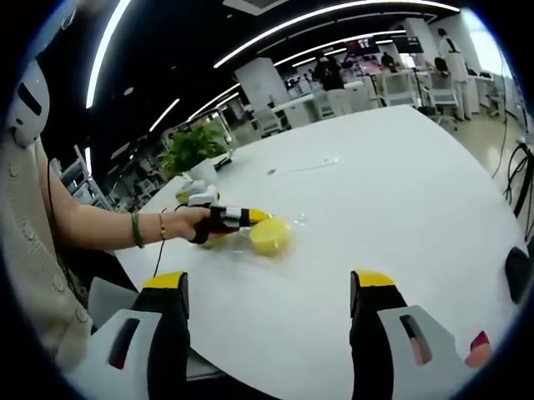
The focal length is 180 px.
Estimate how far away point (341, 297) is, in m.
0.20
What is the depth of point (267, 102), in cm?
512.6
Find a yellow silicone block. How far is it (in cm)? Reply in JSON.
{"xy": [269, 235], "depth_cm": 32.4}
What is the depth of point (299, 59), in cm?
458.8
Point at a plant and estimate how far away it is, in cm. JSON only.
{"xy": [198, 145], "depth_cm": 83.4}
